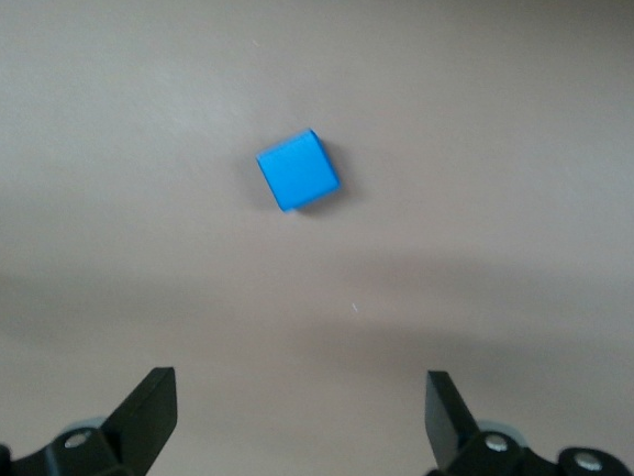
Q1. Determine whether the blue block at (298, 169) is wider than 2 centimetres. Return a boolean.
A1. True

